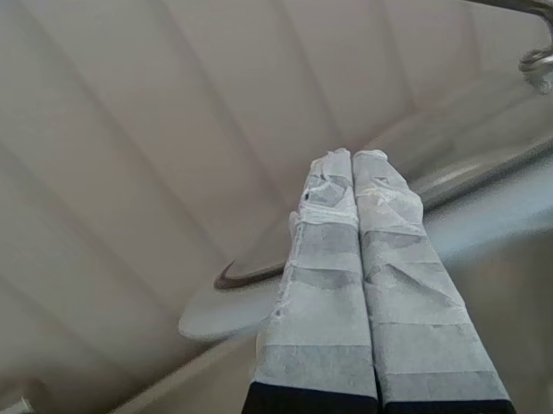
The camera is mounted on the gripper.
1. camera to pixel column 159, row 7 distance pls
I need it in mm.
343
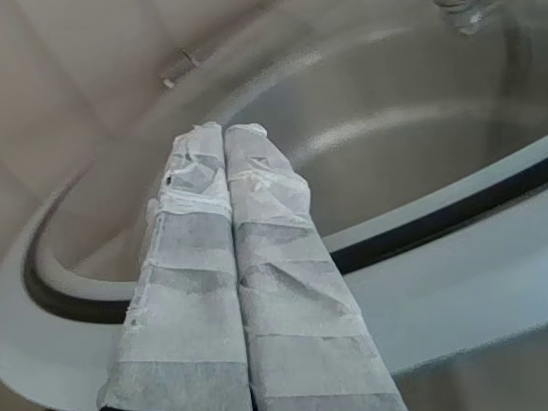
2. camera to pixel column 103, row 95 distance pls
I need it in mm.
428
